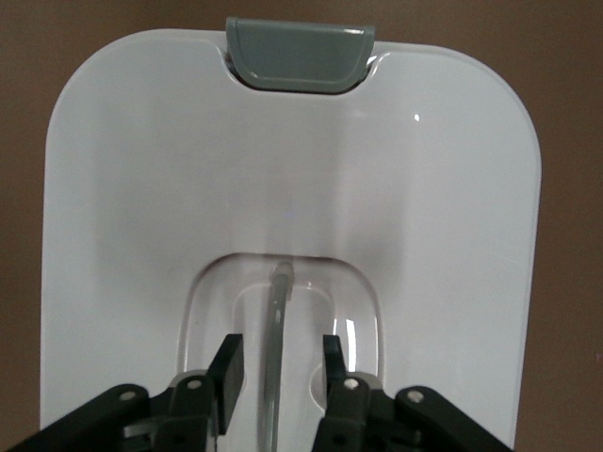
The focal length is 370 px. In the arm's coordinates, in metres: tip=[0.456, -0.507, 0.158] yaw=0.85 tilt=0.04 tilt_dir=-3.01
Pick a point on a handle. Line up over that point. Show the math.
Handle: at (275, 330)
Where the gripper would land: (282, 362)
Offset right in the picture ≈ -0.003 m
Offset up in the picture ≈ 0.015 m
Picture right, in the arm's axes = (cos(yaw), sin(yaw)) = (cos(0.85), sin(0.85)) = (0.660, 0.751)
Picture up, in the arm's axes = (-sin(yaw), cos(yaw)) = (-0.751, 0.660)
Move = offset right × picture right + offset up × picture up = -0.003 × (0.660, 0.751) + 0.015 × (-0.751, 0.660) = (-0.013, 0.008) m
Target = tip + move = (0.456, -0.507) + (-0.013, 0.008) = (0.443, -0.499) m
Length of the move = √((-0.013)² + 0.008²) = 0.015 m
Lined up before moving (within 0.02 m)? 0.015 < 0.02, so yes
